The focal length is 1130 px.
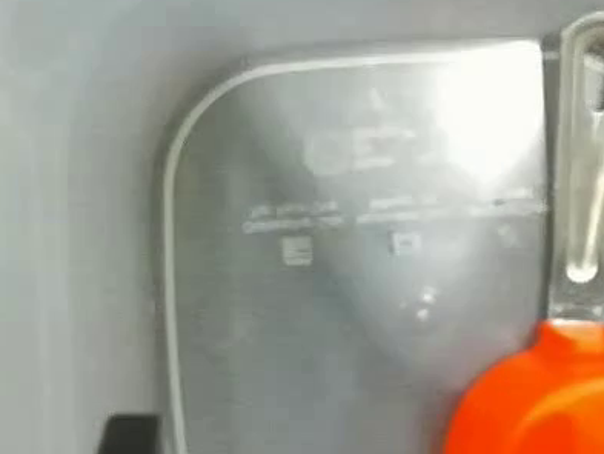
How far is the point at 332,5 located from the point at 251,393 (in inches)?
3.38

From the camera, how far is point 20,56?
186 mm

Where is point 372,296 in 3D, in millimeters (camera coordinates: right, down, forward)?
(16, 16, 250)

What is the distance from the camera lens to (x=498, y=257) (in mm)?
252

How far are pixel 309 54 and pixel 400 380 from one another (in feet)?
0.24

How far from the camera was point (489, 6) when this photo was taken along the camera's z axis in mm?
249

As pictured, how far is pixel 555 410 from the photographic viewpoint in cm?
21.0

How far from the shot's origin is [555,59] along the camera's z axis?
251mm

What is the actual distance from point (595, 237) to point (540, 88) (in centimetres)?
3.5

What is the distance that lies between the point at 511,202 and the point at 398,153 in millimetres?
27

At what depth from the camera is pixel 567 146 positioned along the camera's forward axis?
0.25m

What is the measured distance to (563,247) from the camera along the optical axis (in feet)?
0.82

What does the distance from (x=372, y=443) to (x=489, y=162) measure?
0.07 meters

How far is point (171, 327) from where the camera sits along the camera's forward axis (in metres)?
0.25

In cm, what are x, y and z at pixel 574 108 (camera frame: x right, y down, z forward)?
(5.9, -2.5, 25.0)

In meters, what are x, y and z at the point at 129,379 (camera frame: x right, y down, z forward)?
(-0.038, 0.034, 0.247)

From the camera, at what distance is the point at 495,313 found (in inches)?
9.93
